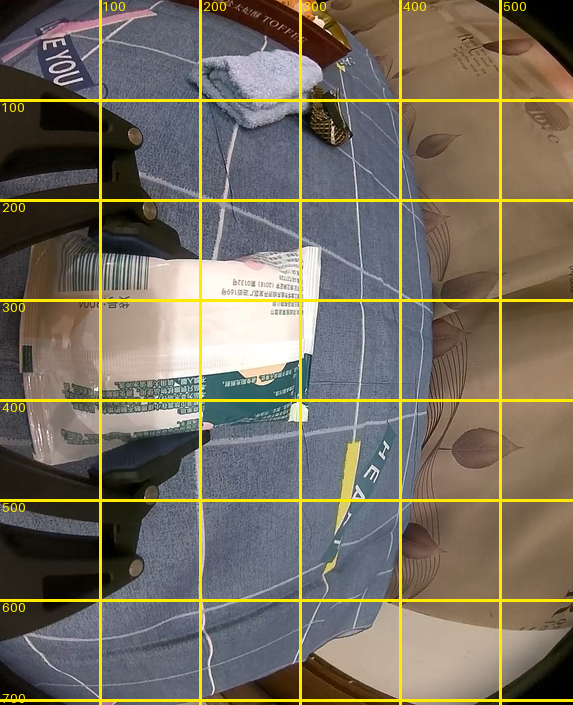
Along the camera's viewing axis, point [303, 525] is 16.5 centimetres out.
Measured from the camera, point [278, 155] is 15.1 centimetres away.
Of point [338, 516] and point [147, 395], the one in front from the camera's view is point [147, 395].
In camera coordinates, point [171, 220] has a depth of 11.0 centimetres.
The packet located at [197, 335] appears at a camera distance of 8.9 centimetres.
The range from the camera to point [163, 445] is 8.5 centimetres.
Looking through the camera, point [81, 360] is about 7.1 centimetres away.
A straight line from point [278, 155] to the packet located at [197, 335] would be 14.6 centimetres long.
